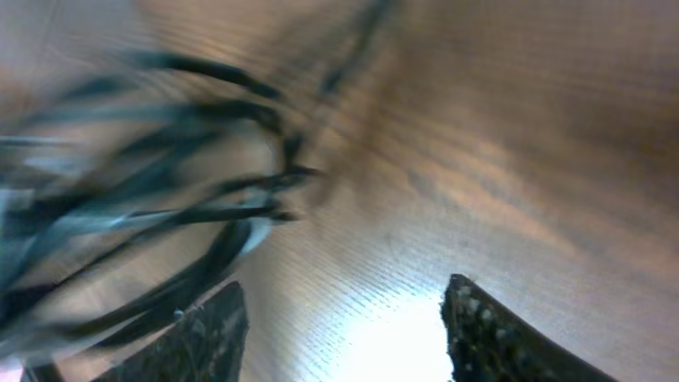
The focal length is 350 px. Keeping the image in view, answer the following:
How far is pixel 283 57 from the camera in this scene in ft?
0.962

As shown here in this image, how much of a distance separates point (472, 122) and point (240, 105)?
0.676ft

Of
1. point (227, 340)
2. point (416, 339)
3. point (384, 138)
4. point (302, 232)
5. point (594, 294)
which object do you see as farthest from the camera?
point (302, 232)

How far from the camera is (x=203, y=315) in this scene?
73 millimetres

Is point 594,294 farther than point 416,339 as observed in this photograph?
No

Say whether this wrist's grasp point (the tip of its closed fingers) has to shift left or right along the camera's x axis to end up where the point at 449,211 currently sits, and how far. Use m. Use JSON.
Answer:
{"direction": "right", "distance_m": 0.068}

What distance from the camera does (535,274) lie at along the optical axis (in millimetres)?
179

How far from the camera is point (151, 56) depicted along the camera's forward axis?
41.0 centimetres

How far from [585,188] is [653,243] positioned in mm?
36

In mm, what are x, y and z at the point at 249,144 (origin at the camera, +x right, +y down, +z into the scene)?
(-76, -39, 303)

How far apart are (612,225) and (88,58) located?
0.642 metres

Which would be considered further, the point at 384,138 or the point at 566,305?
the point at 384,138

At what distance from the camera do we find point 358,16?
0.846ft

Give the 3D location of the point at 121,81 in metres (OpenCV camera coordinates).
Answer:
(-0.279, -0.141, 0.444)

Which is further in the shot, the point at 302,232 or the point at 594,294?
the point at 302,232

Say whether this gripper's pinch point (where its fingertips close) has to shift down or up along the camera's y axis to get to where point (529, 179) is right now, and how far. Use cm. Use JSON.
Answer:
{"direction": "up", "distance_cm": 4.0}

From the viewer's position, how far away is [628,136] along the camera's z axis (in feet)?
0.543

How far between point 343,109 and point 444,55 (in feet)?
0.255

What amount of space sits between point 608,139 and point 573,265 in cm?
6.5

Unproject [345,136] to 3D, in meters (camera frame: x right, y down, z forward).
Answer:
(0.007, -0.039, 0.251)

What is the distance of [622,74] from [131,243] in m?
0.444

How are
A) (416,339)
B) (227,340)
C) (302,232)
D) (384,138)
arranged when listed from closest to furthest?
1. (227,340)
2. (416,339)
3. (384,138)
4. (302,232)

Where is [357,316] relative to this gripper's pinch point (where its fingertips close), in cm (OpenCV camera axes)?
(1.4, 5.1, 13.6)

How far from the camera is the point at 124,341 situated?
372mm

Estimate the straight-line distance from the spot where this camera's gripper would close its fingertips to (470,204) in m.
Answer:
0.134

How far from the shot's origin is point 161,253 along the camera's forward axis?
1.163ft

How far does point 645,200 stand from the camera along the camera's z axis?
0.523 feet
